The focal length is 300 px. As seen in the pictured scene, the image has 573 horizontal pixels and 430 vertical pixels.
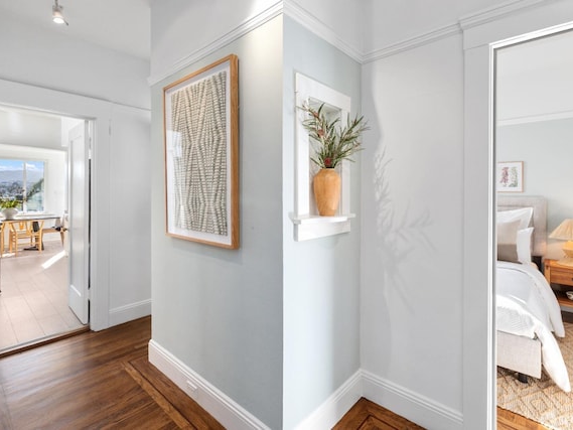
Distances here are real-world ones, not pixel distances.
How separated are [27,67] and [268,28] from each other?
2344mm

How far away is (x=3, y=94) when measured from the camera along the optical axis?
2384mm

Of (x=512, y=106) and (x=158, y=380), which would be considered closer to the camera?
(x=512, y=106)

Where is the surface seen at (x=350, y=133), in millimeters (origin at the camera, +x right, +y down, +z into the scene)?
(376, -476, 1781)

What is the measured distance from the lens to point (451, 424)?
1643 millimetres

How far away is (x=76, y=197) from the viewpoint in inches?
131

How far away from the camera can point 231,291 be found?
67.1 inches

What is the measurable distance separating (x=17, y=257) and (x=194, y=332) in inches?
266

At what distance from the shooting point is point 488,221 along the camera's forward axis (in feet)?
5.04

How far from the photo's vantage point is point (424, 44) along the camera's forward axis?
1.71 metres

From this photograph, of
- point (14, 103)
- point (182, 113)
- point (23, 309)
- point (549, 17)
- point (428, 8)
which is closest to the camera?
point (549, 17)

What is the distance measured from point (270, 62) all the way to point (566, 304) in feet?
8.41

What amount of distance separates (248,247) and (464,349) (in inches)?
49.7

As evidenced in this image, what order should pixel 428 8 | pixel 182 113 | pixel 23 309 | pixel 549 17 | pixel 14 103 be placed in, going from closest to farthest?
pixel 549 17
pixel 428 8
pixel 182 113
pixel 14 103
pixel 23 309

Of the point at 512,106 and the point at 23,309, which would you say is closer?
the point at 512,106

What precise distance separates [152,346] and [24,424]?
790 millimetres

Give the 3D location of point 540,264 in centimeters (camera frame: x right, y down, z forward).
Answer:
(160, 31, 193)

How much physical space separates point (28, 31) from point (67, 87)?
464 millimetres

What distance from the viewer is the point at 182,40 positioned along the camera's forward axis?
2010 millimetres

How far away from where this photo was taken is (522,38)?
56.9 inches

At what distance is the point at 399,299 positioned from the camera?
6.05 feet

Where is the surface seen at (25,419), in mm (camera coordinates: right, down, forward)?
(-1558, 1221, 1817)

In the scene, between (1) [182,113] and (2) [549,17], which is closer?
(2) [549,17]
